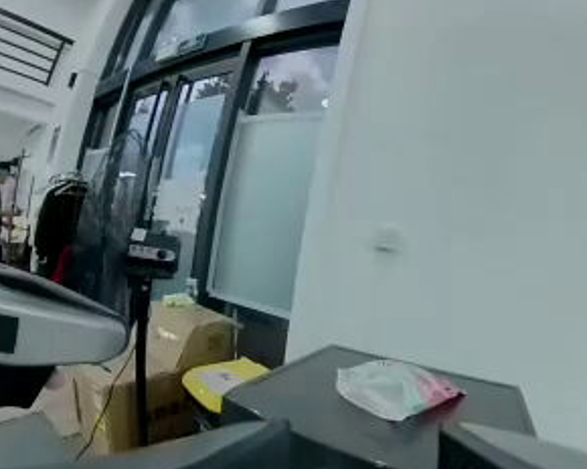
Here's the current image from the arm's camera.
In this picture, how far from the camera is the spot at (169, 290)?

About 233.1cm.

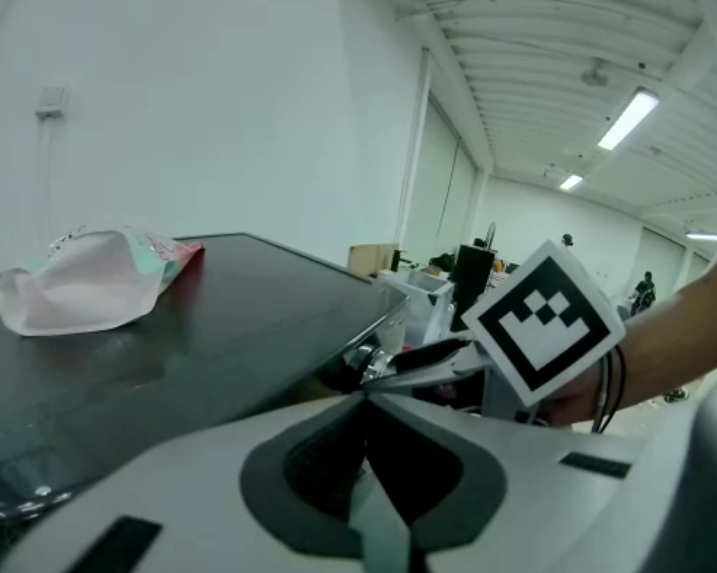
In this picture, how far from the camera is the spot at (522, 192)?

About 384.1cm.

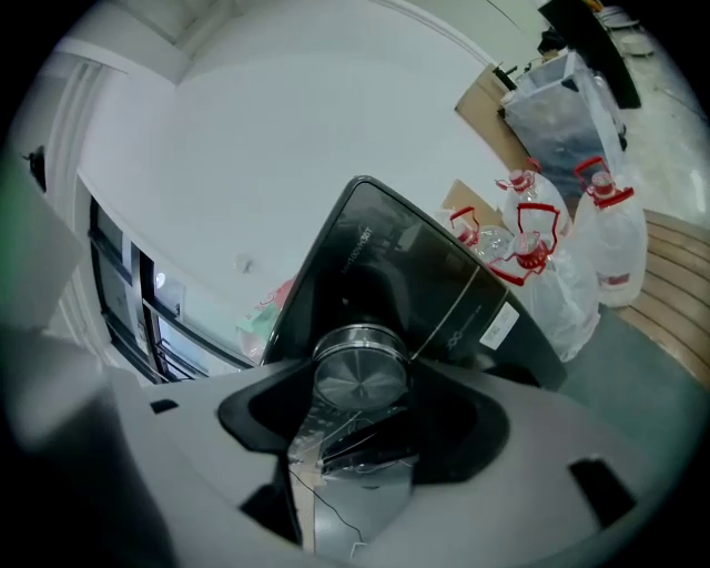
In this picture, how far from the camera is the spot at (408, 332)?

About 10.3cm.

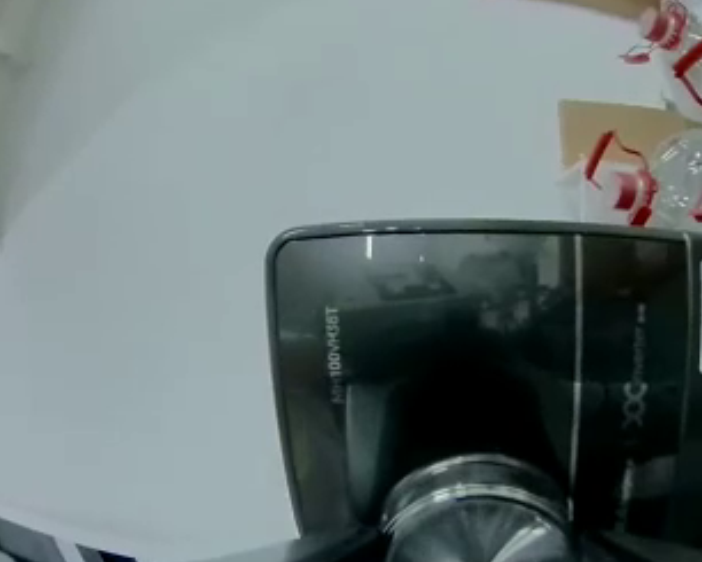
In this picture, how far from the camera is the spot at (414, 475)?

About 10.2cm.

